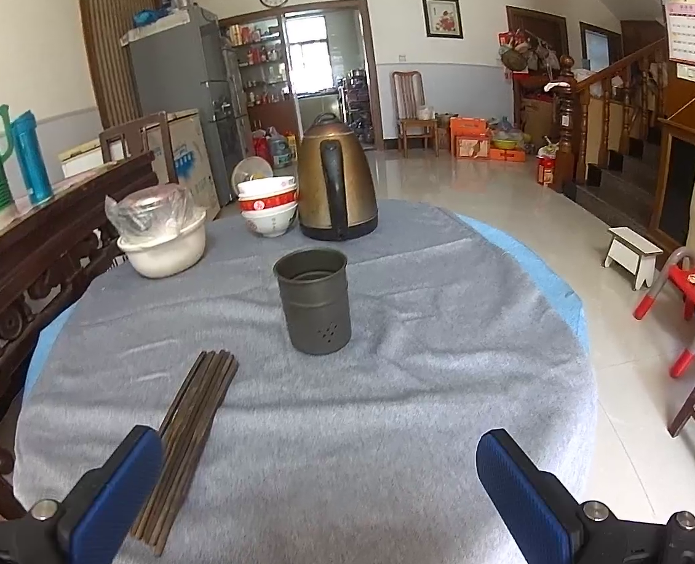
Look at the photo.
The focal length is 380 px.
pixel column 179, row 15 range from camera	7 feet
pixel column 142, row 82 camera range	8 feet
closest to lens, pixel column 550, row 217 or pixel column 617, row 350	Pixel column 617, row 350
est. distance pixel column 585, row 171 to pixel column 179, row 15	12 feet
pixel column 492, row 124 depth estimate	14 feet
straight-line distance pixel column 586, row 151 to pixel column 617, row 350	7 feet
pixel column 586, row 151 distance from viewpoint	9 feet
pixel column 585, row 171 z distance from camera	9 feet
